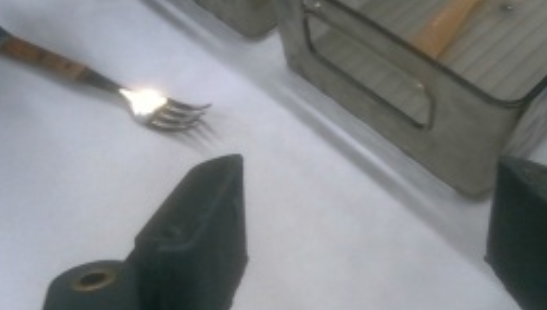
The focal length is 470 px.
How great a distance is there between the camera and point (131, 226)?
25.5cm

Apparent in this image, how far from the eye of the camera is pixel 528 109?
0.167 m

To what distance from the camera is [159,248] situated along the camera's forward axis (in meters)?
0.068

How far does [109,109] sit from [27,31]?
0.118 meters

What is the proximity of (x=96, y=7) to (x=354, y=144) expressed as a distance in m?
0.235

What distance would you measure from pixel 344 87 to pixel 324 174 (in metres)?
0.048

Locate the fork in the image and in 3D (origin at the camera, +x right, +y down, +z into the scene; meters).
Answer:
(148, 102), at (-0.076, -0.032, 0.302)

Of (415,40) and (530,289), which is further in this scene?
(415,40)

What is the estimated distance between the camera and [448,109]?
0.187m

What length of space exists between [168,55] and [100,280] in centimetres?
27.4

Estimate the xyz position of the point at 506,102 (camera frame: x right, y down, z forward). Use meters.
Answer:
(0.084, -0.019, 0.162)

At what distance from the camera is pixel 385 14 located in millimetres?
309

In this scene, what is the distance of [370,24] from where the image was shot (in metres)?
0.197

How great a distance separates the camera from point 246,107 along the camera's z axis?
0.287m

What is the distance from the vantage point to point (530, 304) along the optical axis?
0.081 m

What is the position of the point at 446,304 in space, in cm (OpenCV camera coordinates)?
(7.6, 6.6, 20.0)

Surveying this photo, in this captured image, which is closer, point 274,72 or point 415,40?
point 415,40

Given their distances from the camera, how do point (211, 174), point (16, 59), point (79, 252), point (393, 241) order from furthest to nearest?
point (16, 59) > point (79, 252) > point (393, 241) > point (211, 174)
